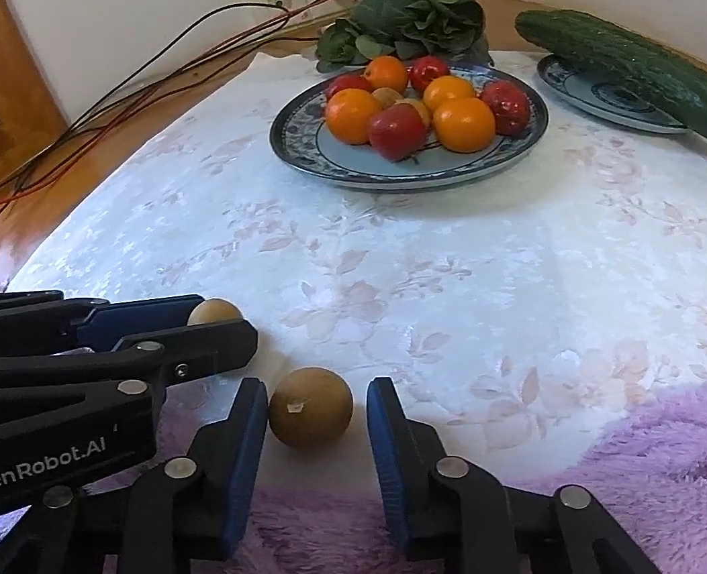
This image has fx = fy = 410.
quick q: pixel [52, 263] farther from cam than pixel [499, 102]?
yes
Give me the range from the camera to pixel [528, 467].
4.4 in
Please report the distance between the lens and pixel [500, 404].
5.1 in
Pixel [60, 146] vs pixel [393, 48], which is nearer the lens?
pixel [393, 48]
Is the camera more than 20 in away from pixel [398, 145]?
no
